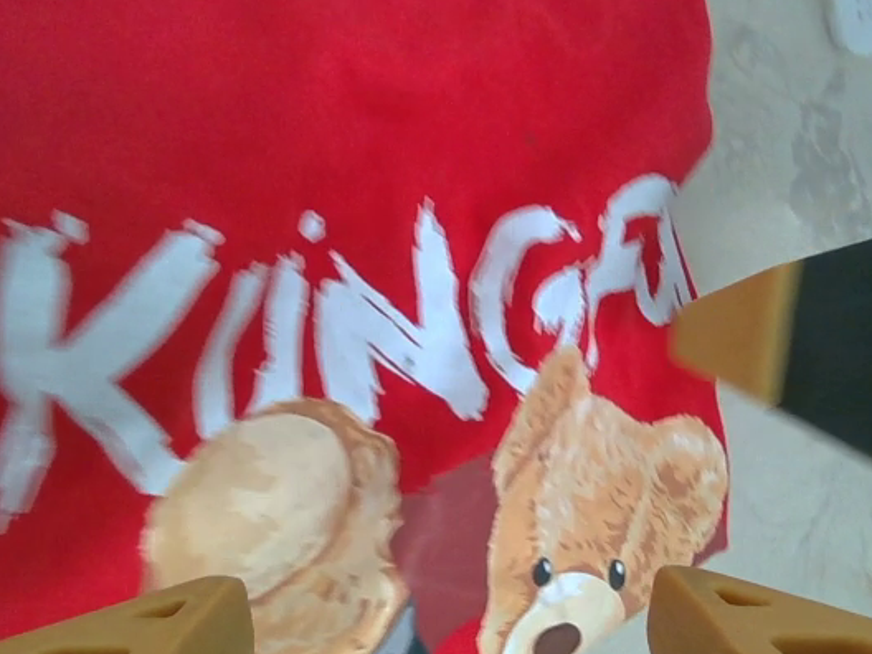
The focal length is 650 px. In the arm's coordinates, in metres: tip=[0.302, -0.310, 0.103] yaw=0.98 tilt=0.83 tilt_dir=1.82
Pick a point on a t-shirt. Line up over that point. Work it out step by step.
T-shirt: at (304, 284)
Where the gripper would land: (269, 542)
Offset right in the image ≈ 0.008 m
Offset up in the image ≈ 0.063 m
Image right, in the arm's axes = (cos(yaw), sin(yaw)) = (cos(0.98), sin(0.98)) = (0.557, 0.830)
Image up, in the arm's axes = (-sin(yaw), cos(yaw)) = (-0.830, 0.557)
Move = offset right × image right + offset up × image up = 0.008 × (0.557, 0.830) + 0.063 × (-0.830, 0.557) = (-0.048, 0.042) m
Goal = tip + move = (0.302, -0.310) + (-0.048, 0.042) = (0.254, -0.268) m
Length of the move = √((-0.048)² + 0.042²) = 0.064 m
Lined up before moving (within 0.02 m)? 0.064 ≥ 0.02, so no
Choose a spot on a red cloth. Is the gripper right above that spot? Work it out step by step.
Red cloth: at (344, 108)
Where the gripper would land: (269, 542)
Offset right in the image ≈ 0.017 m
Offset up in the image ≈ 0.114 m
Image right, in the arm's axes = (cos(yaw), sin(yaw)) = (cos(0.98), sin(0.98)) = (0.557, 0.830)
Image up, in the arm's axes = (-sin(yaw), cos(yaw)) = (-0.830, 0.557)
Move = offset right × image right + offset up × image up = 0.017 × (0.557, 0.830) + 0.114 × (-0.830, 0.557) = (-0.085, 0.078) m
Goal = tip + move = (0.302, -0.310) + (-0.085, 0.078) = (0.217, -0.232) m
Length of the move = √((-0.085)² + 0.078²) = 0.115 m
Lined up (within 0.02 m)? 0.115 ≥ 0.02, so no
